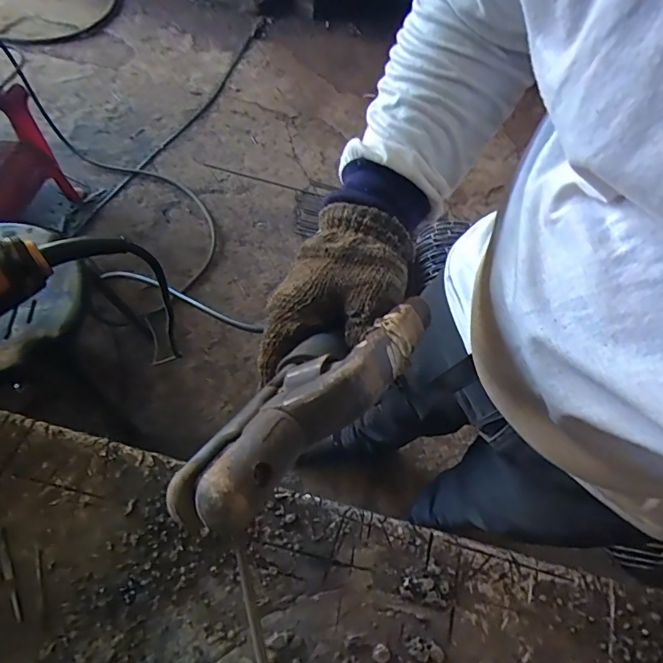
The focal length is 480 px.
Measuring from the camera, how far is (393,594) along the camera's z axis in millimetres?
260

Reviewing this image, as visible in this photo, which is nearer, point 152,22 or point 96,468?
point 96,468

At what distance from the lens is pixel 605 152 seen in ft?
0.715

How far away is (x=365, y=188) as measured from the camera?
0.336 m

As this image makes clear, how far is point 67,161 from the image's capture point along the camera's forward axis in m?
1.438

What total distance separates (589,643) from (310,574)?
0.150 meters

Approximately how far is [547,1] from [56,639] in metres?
0.394

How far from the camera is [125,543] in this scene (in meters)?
0.267

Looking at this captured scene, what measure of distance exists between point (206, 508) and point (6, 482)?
0.180 m

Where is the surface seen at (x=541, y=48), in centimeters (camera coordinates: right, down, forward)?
(10.9, -14.7, 25.1)

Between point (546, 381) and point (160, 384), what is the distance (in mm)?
1075

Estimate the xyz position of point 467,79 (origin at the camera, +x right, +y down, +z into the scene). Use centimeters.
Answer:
(9.4, -17.5, 33.5)

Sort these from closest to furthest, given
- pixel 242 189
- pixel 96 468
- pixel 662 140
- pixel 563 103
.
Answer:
1. pixel 662 140
2. pixel 563 103
3. pixel 96 468
4. pixel 242 189

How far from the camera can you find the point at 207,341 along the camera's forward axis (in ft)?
4.320

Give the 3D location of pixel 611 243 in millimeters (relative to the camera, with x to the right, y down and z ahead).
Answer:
(149, -47, 256)

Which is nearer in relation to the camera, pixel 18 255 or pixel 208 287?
pixel 18 255

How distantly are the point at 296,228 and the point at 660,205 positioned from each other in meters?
1.335

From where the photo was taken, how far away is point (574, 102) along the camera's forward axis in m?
0.227

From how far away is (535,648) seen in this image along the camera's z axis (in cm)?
25.0

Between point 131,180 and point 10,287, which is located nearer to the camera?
point 10,287

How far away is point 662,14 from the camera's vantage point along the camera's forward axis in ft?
0.577

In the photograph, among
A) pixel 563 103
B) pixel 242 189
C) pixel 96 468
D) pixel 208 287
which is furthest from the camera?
pixel 242 189

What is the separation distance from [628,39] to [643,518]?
0.359 metres
